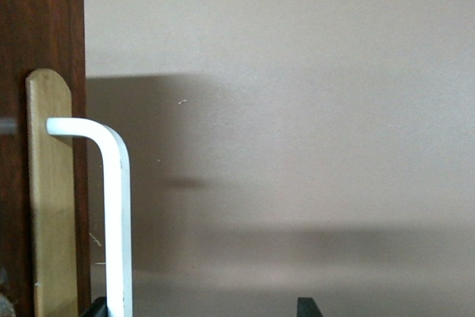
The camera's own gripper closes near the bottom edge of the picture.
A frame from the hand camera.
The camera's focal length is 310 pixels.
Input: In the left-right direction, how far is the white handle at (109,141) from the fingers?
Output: 3.9 centimeters left.
